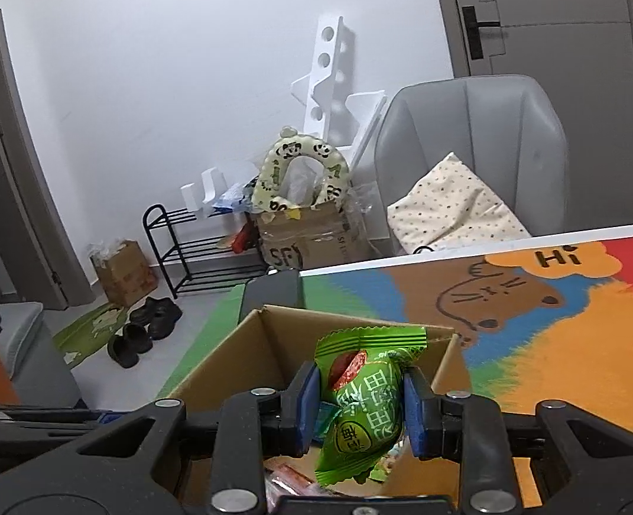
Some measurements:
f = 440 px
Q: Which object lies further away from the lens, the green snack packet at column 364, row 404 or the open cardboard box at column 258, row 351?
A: I think the open cardboard box.
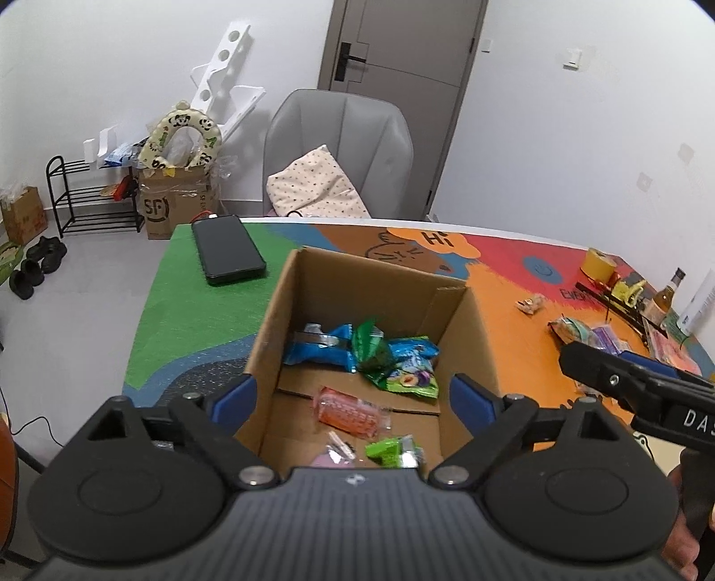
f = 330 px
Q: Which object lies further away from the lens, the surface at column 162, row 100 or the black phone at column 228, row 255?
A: I think the surface at column 162, row 100.
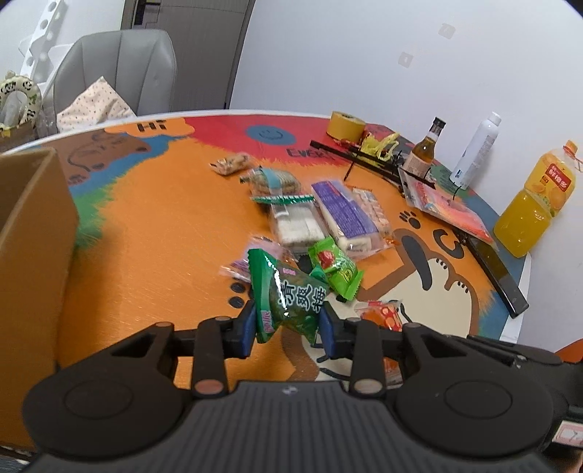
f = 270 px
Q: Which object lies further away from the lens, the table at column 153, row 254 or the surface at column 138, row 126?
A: I think the surface at column 138, row 126.
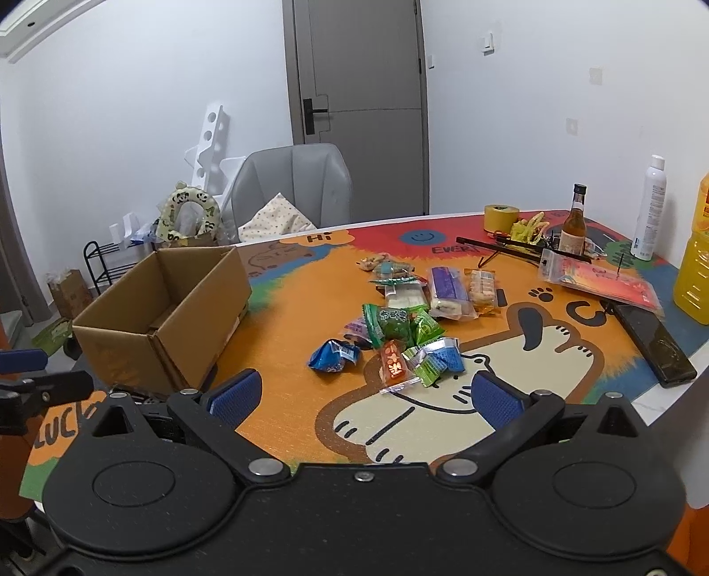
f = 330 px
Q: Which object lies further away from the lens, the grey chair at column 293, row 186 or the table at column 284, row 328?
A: I think the grey chair.
